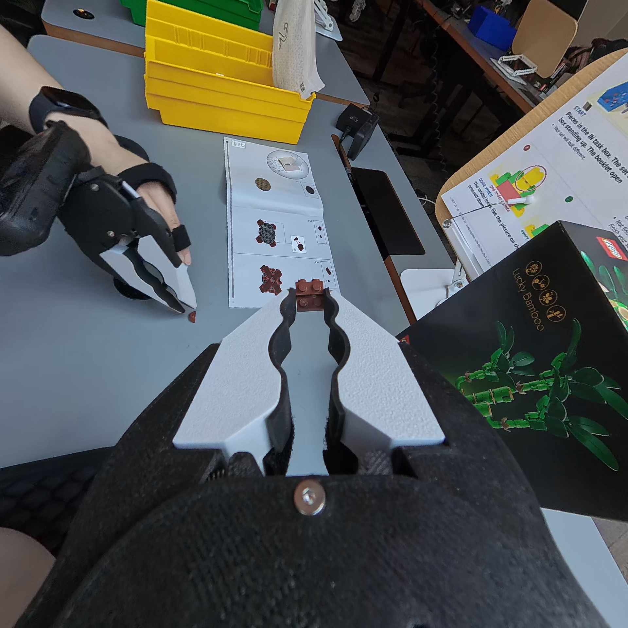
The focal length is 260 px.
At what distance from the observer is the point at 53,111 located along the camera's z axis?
24.8cm

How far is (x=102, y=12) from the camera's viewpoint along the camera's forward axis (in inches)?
22.61

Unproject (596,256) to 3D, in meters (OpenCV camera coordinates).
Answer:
(0.198, -0.040, 0.185)

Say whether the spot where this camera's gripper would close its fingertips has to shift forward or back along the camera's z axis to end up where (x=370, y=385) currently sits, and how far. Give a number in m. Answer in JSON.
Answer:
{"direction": "back", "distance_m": 0.075}

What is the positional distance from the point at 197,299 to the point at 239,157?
324 mm

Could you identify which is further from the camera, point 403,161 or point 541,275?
point 403,161

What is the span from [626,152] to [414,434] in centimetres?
38.9

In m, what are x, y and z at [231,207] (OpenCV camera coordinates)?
(-0.140, -0.181, 0.449)

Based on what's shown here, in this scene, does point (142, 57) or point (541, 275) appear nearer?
point (541, 275)

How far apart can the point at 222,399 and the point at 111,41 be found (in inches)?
33.31

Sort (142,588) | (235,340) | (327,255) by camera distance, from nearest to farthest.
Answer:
(142,588) → (235,340) → (327,255)

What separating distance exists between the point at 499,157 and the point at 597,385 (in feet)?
1.028

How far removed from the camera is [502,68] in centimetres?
148.5

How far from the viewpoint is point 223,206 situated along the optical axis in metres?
0.447

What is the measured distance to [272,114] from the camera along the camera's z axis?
20.29 inches

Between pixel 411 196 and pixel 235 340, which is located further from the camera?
pixel 411 196

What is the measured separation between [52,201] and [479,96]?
227.3cm

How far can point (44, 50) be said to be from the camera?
1.588ft

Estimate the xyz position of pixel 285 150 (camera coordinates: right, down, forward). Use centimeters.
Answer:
(-6.1, -35.1, 56.6)

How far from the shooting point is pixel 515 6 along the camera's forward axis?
2.006m

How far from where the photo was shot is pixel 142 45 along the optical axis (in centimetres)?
56.7

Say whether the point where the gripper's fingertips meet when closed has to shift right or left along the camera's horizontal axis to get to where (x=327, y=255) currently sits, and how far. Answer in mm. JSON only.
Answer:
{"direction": "right", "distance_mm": 25}

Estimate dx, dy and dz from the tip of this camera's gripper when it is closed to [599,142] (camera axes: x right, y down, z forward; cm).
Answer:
(29.8, -16.5, 12.0)

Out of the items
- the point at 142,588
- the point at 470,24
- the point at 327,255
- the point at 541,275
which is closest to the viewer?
the point at 142,588

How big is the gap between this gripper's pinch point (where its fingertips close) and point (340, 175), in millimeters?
530

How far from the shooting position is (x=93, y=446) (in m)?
0.261
